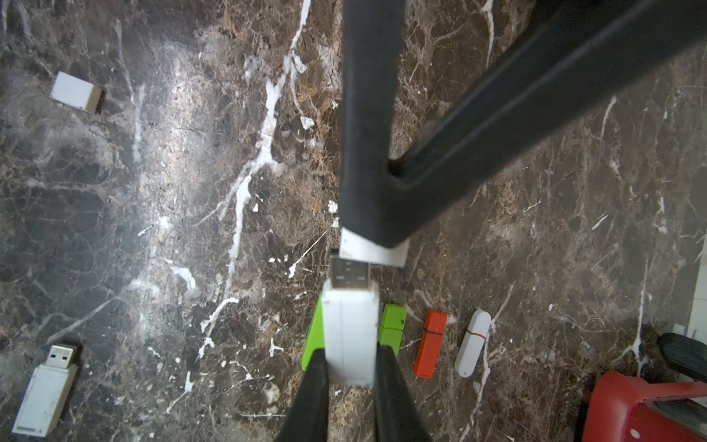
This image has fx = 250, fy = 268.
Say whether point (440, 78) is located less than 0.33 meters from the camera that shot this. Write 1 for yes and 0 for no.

1

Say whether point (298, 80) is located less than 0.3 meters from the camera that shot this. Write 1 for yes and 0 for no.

1

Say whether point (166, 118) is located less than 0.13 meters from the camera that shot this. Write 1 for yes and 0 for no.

0

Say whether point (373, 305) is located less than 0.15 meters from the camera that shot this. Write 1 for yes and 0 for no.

1

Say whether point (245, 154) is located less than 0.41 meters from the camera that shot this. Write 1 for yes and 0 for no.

1

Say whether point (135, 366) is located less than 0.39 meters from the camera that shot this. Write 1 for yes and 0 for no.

1

